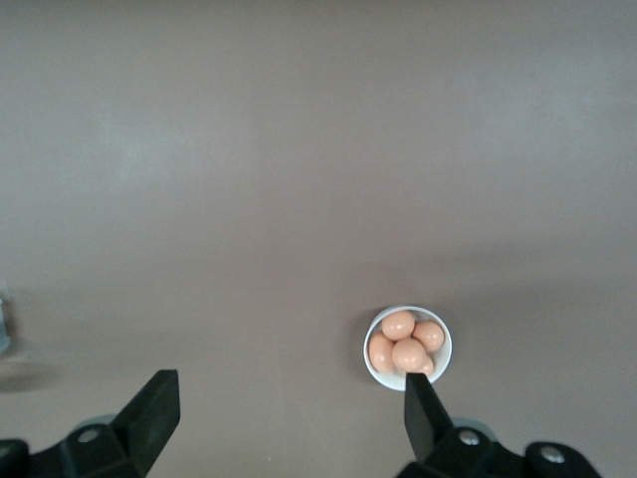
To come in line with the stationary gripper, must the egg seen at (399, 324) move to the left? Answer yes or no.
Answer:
yes
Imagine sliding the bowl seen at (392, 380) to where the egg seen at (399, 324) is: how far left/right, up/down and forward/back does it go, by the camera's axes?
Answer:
0.006 m to the right, then 0.082 m up, then 0.018 m back
